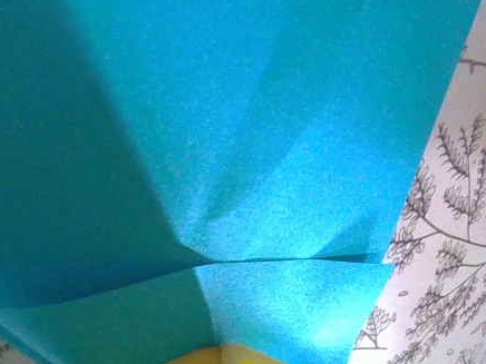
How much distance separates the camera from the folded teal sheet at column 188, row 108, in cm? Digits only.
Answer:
6.9
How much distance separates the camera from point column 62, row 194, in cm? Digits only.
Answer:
6.1
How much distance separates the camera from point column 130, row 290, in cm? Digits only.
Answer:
7.2
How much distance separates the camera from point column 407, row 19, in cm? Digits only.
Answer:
9.0
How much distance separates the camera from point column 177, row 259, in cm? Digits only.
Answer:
7.6
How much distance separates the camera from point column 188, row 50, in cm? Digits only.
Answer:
6.6
